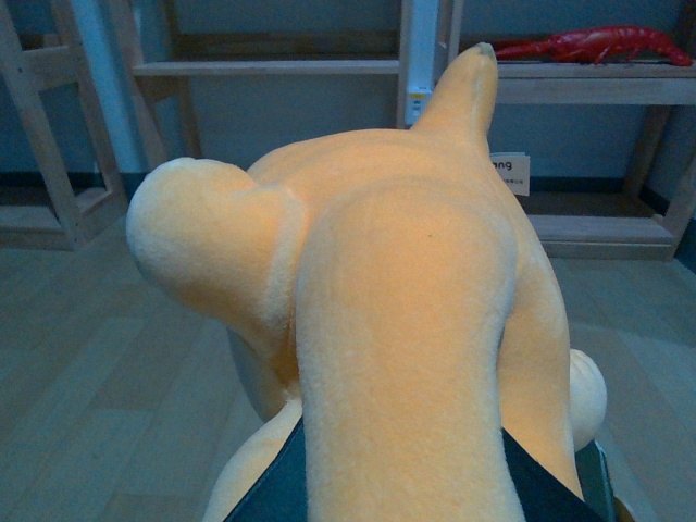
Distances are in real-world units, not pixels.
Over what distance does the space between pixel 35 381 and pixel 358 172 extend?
3.174 ft

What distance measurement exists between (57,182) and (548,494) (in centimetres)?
135.0

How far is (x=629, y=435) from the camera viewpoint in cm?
72.1

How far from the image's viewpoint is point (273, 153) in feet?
0.447

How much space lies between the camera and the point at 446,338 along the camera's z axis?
0.062 metres

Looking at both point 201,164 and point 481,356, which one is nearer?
point 481,356

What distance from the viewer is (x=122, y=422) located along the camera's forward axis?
2.440 feet

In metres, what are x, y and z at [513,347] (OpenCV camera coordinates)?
(0.041, 0.020, 0.107)

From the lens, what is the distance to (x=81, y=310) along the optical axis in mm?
1001

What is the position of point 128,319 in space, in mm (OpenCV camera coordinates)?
(-496, 121, 974)

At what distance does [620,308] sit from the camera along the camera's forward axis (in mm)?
971

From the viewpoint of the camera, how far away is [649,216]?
4.140ft

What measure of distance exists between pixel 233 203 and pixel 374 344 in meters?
0.053

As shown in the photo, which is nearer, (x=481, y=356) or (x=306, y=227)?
(x=481, y=356)

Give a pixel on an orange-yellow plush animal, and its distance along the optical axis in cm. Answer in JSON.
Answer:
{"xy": [402, 315], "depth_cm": 6.3}

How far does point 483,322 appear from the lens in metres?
0.067

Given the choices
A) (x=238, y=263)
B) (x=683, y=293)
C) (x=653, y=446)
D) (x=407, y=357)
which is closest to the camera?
(x=407, y=357)

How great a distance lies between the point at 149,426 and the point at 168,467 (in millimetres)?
95
